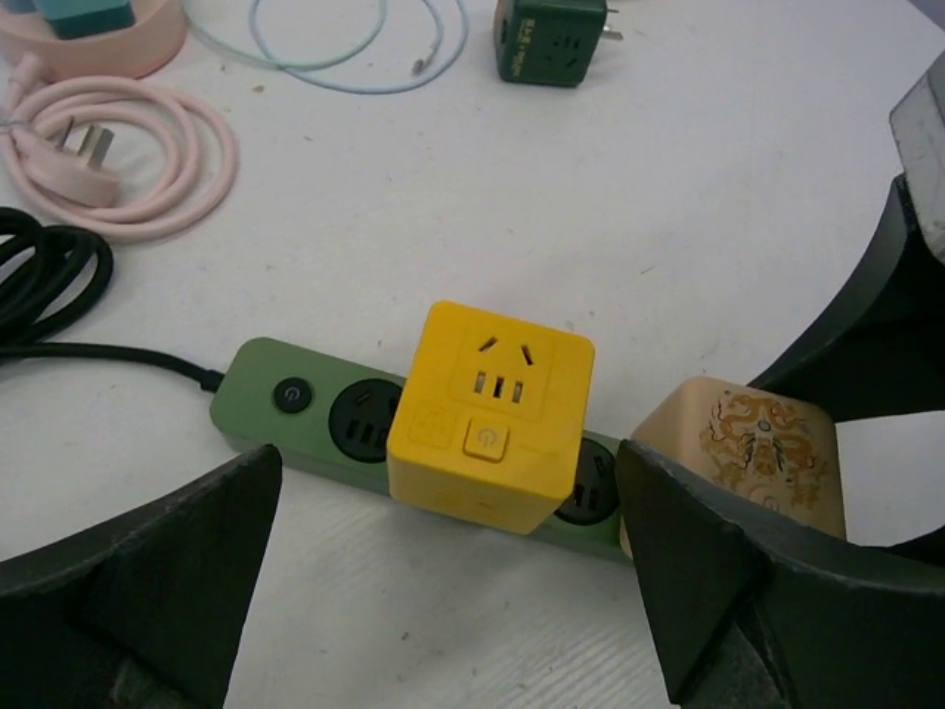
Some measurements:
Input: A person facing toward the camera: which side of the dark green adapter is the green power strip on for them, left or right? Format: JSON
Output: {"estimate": "right"}
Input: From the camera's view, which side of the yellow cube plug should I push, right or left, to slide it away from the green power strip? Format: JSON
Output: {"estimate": "left"}
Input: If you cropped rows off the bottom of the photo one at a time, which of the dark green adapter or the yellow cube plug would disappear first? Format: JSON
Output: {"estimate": "the yellow cube plug"}
